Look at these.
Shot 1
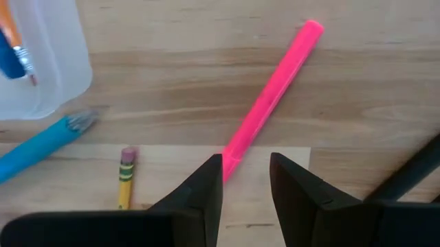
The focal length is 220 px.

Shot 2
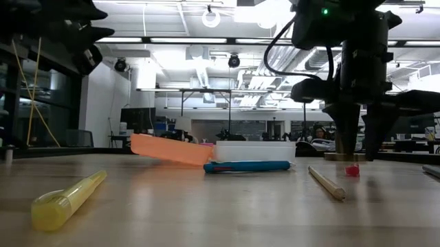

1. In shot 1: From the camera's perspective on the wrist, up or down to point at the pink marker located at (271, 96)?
It has to go up to point at the pink marker located at (271, 96).
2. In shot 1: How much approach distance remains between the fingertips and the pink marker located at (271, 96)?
13 mm ahead.
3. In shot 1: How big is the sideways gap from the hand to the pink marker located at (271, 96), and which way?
13 mm to the right, more or less.
